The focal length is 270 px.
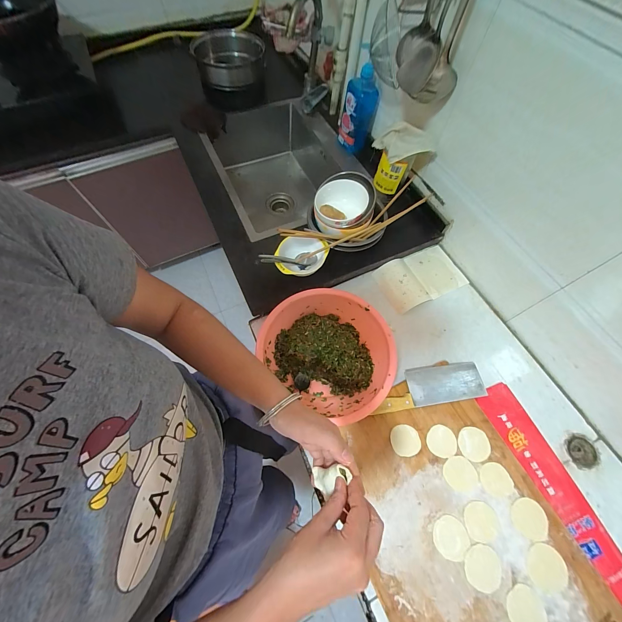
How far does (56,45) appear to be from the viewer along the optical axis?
97.8 centimetres

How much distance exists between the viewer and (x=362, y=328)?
66.8cm

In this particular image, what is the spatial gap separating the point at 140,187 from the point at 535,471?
5.660ft

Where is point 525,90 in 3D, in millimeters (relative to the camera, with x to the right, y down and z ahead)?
(397, -406, 507)

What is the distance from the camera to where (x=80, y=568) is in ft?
0.615

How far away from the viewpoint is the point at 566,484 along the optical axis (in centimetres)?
56.9

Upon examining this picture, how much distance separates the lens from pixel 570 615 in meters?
0.467

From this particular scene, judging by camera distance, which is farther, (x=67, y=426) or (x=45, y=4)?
(x=45, y=4)

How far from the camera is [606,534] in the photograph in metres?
0.538

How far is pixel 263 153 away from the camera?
3.629ft

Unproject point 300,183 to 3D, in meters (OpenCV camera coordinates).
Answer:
(-0.044, -0.536, 1.151)

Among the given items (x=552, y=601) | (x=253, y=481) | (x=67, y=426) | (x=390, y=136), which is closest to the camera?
(x=67, y=426)

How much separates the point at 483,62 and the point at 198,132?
0.840 meters

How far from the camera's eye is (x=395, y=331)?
2.369 ft

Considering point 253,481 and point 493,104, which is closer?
point 253,481

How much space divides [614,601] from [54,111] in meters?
2.002

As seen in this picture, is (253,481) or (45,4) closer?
(253,481)

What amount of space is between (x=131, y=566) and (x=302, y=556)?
138 millimetres

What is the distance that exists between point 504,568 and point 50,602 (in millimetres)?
663

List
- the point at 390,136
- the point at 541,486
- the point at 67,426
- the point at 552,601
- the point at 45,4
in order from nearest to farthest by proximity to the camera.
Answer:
the point at 67,426, the point at 552,601, the point at 541,486, the point at 390,136, the point at 45,4

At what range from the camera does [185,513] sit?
304 millimetres

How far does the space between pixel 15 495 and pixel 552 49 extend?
0.842 metres

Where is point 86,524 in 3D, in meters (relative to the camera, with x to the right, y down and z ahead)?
(-0.158, 0.150, 0.193)
